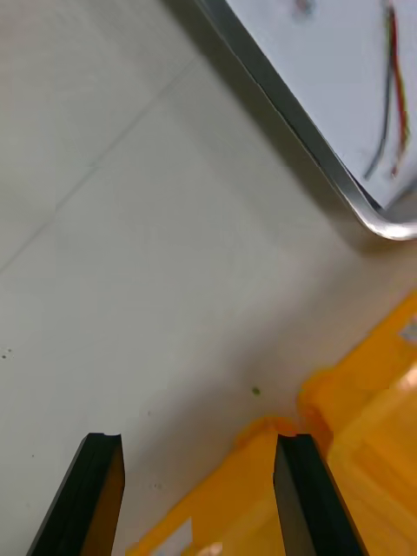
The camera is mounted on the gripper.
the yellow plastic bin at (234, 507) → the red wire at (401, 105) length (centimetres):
28
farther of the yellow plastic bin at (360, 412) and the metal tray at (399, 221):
metal tray
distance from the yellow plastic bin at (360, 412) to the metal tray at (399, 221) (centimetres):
14
